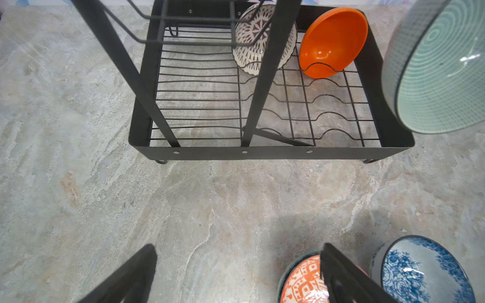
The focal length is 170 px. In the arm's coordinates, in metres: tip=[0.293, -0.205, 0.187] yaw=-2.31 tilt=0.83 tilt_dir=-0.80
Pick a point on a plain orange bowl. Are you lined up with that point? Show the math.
Plain orange bowl: at (333, 39)
Spot straight below the gripper: (229, 235)
Error right in the picture ≈ 0.188 m
Error up in the picture ≈ 0.312 m
Picture right, in the arm's axes = (cos(yaw), sin(yaw)) = (cos(-2.31), sin(-2.31)) = (-0.674, -0.739)
Picture up, in the arm's axes = (-sin(yaw), cos(yaw)) = (0.739, -0.674)
Move = error right * picture right + error up * picture up = 0.188 * (-0.674, -0.739) + 0.312 * (0.739, -0.674) = (0.104, -0.349) m
Goal = tip + move = (0.293, -0.205) + (0.104, -0.349) = (0.397, -0.554) m
Length of the move = sqrt(0.104^2 + (-0.349)^2) = 0.364 m
Lined up (within 0.02 m)? 0.364 >= 0.02, so no
